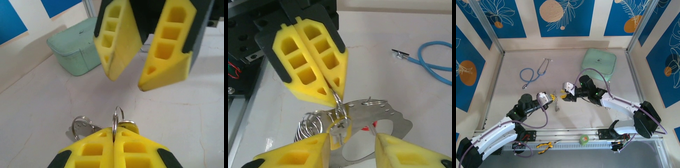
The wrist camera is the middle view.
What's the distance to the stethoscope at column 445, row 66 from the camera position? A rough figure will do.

0.42 meters

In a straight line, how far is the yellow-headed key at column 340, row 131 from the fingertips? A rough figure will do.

0.04 meters

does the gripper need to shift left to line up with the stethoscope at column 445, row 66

No

